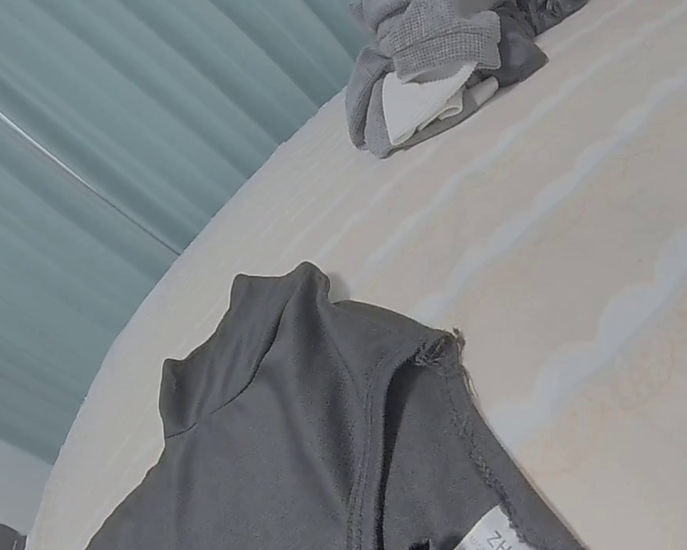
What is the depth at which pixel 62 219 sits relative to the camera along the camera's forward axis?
63.88 inches

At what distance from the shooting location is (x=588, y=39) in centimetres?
27.9

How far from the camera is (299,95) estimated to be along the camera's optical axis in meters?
1.532

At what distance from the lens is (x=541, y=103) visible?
0.812 feet

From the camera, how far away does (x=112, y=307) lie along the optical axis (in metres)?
1.801

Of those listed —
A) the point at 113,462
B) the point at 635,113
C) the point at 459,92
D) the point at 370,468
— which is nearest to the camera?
the point at 370,468

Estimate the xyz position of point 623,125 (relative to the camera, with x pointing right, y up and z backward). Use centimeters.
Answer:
(13.3, 8.2, -17.2)

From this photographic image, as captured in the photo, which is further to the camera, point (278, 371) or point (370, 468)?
point (278, 371)

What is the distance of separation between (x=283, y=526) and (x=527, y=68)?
1.147 ft

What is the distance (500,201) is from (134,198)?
172.4 cm

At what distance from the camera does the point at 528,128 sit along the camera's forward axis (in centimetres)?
23.4

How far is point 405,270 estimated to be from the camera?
21.9cm

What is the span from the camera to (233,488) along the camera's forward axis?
0.632 feet

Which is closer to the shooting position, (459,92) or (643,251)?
(643,251)

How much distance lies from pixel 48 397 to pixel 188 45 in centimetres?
186.7

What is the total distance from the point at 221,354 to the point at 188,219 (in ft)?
4.863

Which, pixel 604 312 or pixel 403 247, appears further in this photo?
pixel 403 247

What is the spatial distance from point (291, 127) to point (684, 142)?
5.109ft

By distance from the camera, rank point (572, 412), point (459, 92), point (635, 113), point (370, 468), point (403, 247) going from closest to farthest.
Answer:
point (572, 412) < point (370, 468) < point (635, 113) < point (403, 247) < point (459, 92)

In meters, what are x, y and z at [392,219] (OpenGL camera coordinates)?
(0.032, 0.037, -0.273)

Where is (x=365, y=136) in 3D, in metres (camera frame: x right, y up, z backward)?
(0.020, 0.142, -0.420)

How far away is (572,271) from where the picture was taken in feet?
0.447

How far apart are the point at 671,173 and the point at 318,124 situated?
905 mm
